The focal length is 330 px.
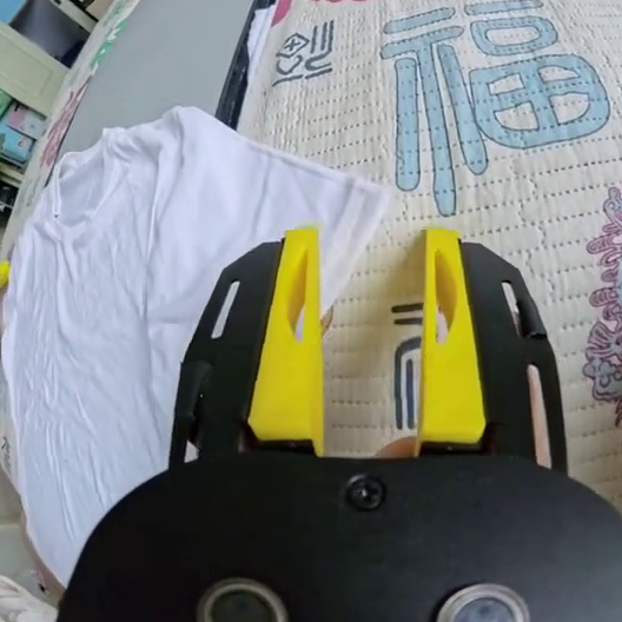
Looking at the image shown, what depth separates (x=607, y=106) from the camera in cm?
12.6

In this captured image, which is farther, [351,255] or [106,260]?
[106,260]

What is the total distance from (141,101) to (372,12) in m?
0.315

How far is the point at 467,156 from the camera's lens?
0.174 metres

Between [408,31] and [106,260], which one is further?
[106,260]

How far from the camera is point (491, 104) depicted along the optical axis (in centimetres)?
16.6

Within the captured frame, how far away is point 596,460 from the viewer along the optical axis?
131 millimetres

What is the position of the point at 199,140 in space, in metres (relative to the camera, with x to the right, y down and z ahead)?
(-0.103, -0.143, 0.258)

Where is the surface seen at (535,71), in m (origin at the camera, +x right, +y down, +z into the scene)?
(0.153, -0.160, 0.150)

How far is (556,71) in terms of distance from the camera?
5.59 inches

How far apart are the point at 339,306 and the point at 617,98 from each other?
23.8 centimetres

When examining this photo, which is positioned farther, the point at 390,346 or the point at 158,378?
the point at 158,378

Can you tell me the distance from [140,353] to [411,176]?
26.3 cm

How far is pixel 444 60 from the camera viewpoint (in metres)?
0.181

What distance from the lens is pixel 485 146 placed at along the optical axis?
0.552 ft

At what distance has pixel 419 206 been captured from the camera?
187mm

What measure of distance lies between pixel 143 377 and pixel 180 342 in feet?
0.192

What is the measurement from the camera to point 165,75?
33.4cm

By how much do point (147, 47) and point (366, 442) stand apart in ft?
2.030

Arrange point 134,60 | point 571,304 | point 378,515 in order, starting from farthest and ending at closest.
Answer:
point 134,60 → point 571,304 → point 378,515

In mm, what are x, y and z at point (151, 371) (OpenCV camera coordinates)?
(-135, 55, 268)

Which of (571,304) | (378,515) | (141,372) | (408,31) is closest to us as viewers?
(378,515)

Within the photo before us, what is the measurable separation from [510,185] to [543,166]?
25mm
